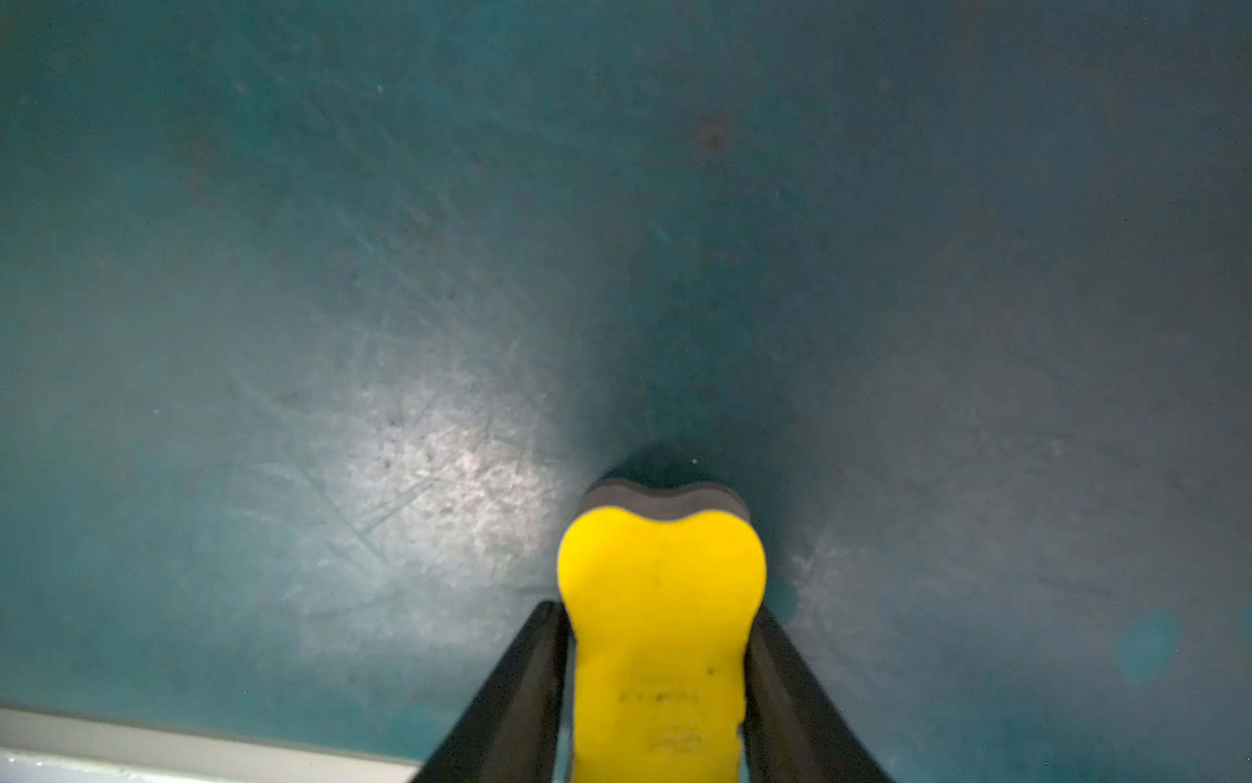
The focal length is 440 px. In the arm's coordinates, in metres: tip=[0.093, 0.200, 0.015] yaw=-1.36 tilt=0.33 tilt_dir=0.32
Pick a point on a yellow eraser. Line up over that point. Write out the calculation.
Yellow eraser: at (660, 556)
Going straight down, the gripper lands at: (655, 638)
Offset right in the picture ≈ 0.000 m
Offset up in the picture ≈ 0.025 m
Picture right, in the arm's axes = (cos(yaw), sin(yaw)) = (cos(-1.36), sin(-1.36)) = (0.209, -0.978)
Picture up, in the arm's axes = (-sin(yaw), cos(yaw)) = (0.978, 0.209)
Move = offset right × picture right + offset up × picture up = 0.000 × (0.209, -0.978) + 0.025 × (0.978, 0.209) = (0.024, 0.005) m
New position = tip + move = (0.093, 0.200) + (0.024, 0.005) = (0.117, 0.205) m
Length of the move = √(0.024² + 0.005²) = 0.025 m
Lined up to begin with (within 0.02 m)? 0.025 ≥ 0.02, so no
